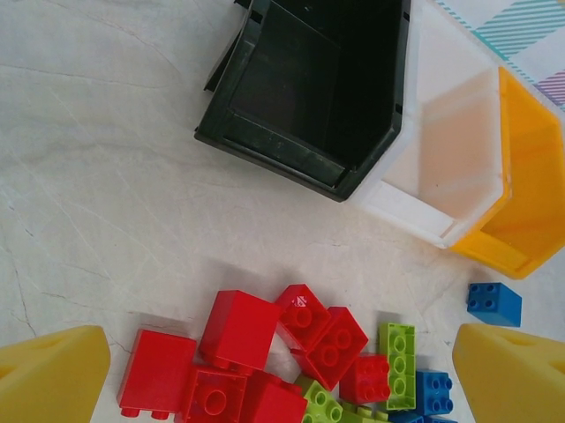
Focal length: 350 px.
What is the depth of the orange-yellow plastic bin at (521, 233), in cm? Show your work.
Actual size: about 18.6 cm
Edges: (500, 271), (546, 107)
Size in pixels = sqrt((546 - 500)^2 + (271 - 107)^2) = 170 px
Distance = focal length * actual size / size in pixels = 350 * 18.6 / 170 = 38.3 cm
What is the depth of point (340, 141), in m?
0.28
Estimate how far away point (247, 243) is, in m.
0.25
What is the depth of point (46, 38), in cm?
20.8
